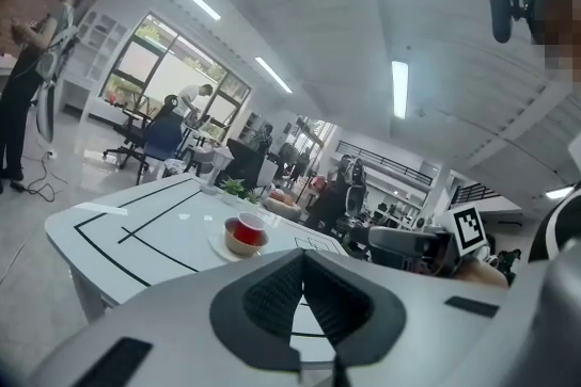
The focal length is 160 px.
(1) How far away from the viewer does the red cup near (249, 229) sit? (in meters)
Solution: 0.357m
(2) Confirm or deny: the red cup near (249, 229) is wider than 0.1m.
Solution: no
